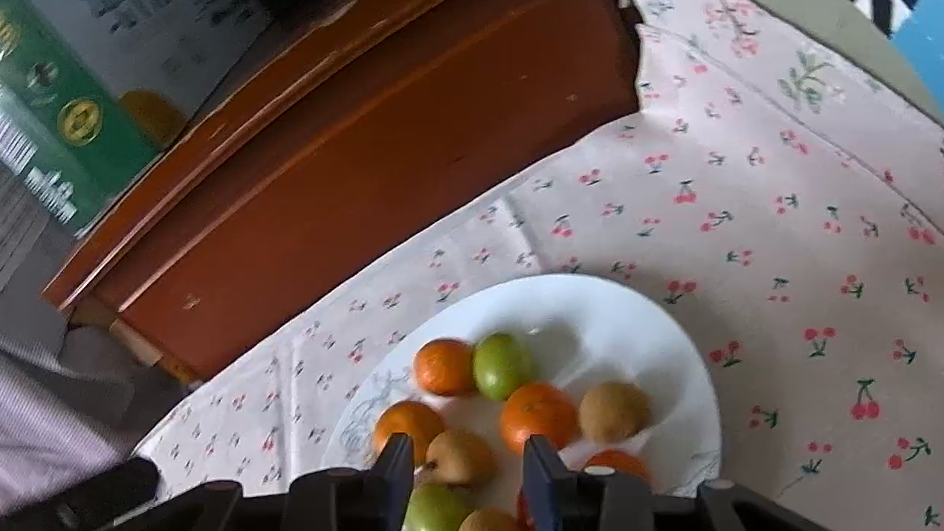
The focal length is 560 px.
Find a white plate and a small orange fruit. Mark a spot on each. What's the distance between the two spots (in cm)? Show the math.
White plate: pixel (588, 332), depth ≈ 26.2 cm
Small orange fruit: pixel (538, 409), depth ≈ 22.5 cm
Offset in the image plane ≈ 4.2 cm
Depth offset = 26.2 - 22.5 = 3.7 cm
Straight-line distance = √(offset in the image plane² + depth offset²) = √(4.2² + 3.7²) = 5.6 cm
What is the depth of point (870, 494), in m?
0.153
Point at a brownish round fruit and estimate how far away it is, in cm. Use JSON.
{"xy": [612, 409], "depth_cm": 21.1}
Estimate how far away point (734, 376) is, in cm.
21.6
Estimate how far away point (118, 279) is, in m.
0.366
